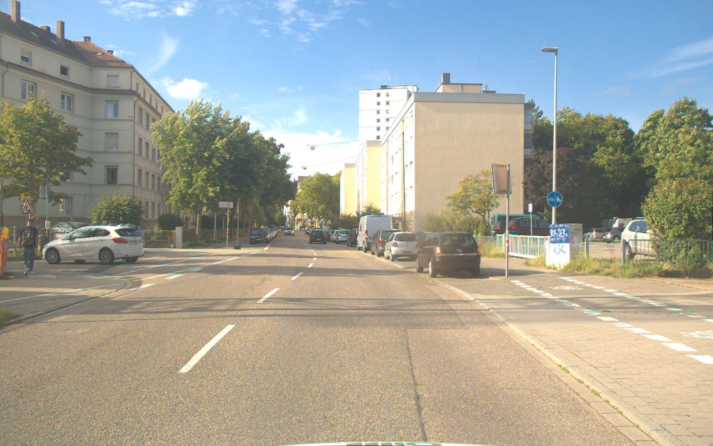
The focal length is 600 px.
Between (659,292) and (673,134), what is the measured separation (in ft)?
197

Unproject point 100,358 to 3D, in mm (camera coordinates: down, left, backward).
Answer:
(1570, 3108, -7110)

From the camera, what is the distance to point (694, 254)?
1885 centimetres

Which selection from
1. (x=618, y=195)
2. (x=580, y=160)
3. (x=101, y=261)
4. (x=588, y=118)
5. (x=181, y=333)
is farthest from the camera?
(x=618, y=195)

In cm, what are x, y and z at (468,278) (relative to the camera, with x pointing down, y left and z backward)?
(182, -339, -1924)

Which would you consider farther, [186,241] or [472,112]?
[472,112]

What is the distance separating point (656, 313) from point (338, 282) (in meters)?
9.13

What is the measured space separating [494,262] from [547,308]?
15.7m

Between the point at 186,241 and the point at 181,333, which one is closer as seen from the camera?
the point at 181,333

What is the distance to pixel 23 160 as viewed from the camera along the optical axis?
106 ft

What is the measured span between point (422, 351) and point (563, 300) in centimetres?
669

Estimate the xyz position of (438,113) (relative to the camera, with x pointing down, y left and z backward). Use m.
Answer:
(-11.34, -8.46, -67.10)

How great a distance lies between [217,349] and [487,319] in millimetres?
4809

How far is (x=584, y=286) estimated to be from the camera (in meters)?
16.2

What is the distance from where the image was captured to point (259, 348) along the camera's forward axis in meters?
7.55

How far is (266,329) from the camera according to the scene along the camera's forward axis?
895cm

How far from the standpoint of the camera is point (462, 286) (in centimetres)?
1681

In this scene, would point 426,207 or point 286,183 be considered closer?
point 426,207

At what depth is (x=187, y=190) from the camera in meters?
45.7

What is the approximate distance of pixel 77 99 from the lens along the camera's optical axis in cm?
5588

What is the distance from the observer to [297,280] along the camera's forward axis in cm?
1794

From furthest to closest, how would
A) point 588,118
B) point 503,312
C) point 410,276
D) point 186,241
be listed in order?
point 588,118
point 186,241
point 410,276
point 503,312

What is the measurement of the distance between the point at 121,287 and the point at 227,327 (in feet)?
27.6
